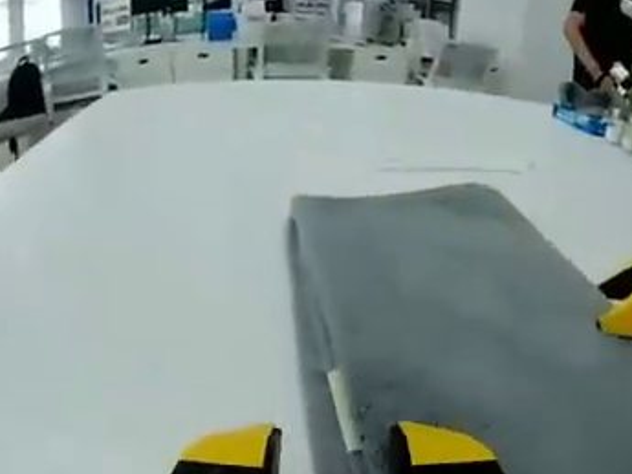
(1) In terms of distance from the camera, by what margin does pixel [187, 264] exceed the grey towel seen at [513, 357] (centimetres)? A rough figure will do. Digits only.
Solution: 8
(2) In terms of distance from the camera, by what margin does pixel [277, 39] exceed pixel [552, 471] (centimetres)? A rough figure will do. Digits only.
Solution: 229
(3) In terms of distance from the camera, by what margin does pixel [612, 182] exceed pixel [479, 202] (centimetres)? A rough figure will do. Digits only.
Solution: 16
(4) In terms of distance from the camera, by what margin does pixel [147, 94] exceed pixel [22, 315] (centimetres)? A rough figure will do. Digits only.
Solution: 57
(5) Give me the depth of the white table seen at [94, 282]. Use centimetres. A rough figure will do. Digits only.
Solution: 21
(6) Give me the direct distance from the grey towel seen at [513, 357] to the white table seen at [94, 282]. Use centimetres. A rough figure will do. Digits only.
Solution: 24
